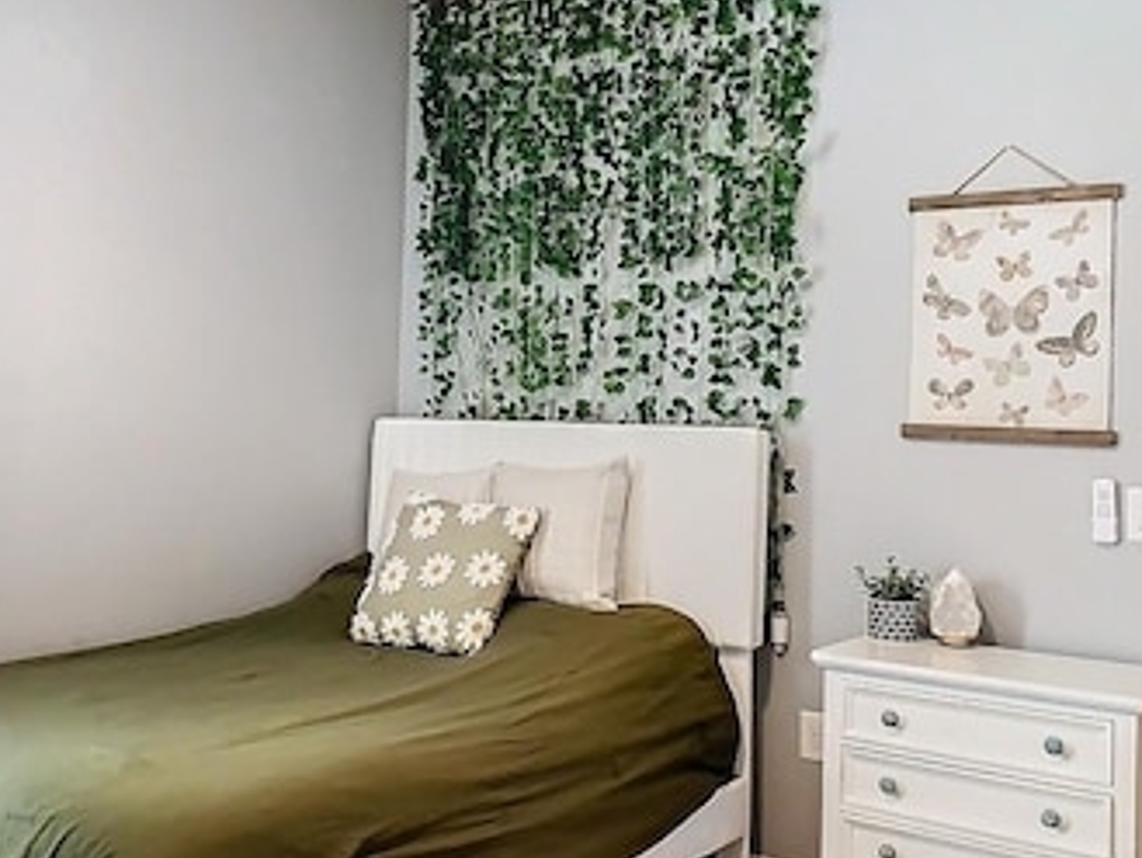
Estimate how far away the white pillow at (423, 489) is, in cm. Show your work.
Edges: (369, 530), (492, 471)
Real span ≈ 40.8 cm
Span in pixels = sqrt((492 - 369)^2 + (530 - 471)^2) = 136 px
Focal length ≈ 1290 px
Depth = focal length * real span / span in pixels = 1290 * 40.8 / 136 = 387.0 cm
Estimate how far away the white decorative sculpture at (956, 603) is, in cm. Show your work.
Edges: (955, 568), (956, 647)
Real span ≈ 19.2 cm
Span in pixels = sqrt((956 - 955)^2 + (647 - 568)^2) = 79 px
Depth = focal length * real span / span in pixels = 1290 * 19.2 / 79 = 313.5 cm
